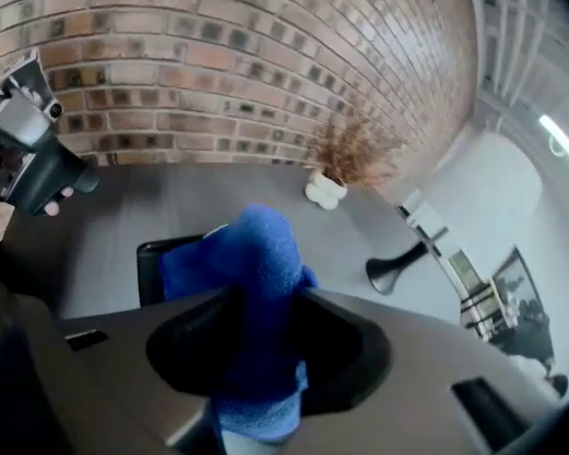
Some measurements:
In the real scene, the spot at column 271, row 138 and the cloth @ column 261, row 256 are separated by 21.6 inches, point to point.
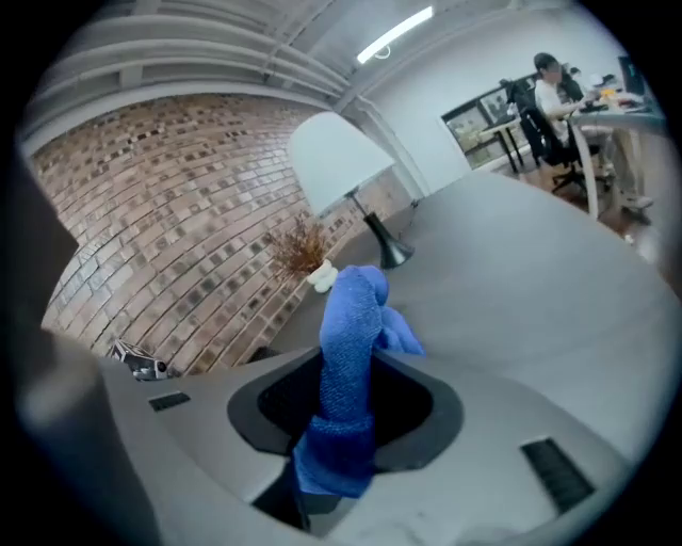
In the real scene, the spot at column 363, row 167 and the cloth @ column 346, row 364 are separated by 10.9 inches, point to point.
